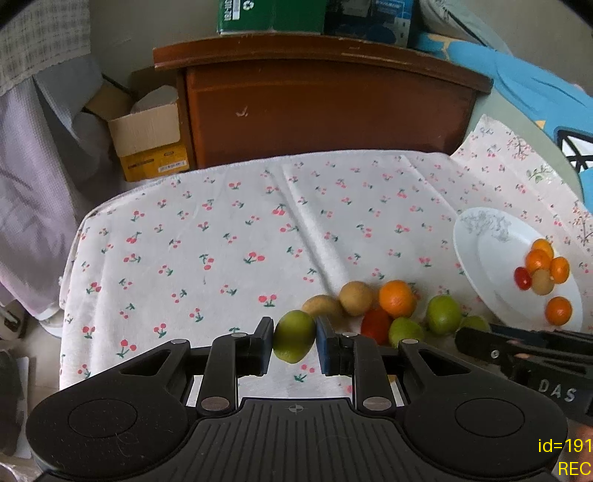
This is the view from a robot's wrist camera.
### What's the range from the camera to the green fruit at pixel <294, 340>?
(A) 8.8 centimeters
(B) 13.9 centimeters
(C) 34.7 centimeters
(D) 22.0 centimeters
(B)

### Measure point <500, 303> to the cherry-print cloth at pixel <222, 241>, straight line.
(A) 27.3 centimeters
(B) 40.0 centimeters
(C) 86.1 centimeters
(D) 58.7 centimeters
(A)

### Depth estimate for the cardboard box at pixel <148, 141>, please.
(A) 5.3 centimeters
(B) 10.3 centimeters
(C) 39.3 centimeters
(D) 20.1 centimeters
(C)

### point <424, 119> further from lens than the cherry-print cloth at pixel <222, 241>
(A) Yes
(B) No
(A)

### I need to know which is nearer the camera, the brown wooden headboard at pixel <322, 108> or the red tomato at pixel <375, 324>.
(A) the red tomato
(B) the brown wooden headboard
(A)

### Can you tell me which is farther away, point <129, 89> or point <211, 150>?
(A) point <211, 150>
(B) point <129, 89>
(B)

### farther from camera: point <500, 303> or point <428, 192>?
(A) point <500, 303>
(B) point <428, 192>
(B)

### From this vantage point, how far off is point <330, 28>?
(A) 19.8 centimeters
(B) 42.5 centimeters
(B)

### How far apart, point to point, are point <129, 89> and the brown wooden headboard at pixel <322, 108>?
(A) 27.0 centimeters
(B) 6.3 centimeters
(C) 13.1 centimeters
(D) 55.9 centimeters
(D)

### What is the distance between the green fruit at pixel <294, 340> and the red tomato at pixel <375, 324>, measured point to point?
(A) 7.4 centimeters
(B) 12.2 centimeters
(A)

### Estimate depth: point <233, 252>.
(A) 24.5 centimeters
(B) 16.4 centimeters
(A)

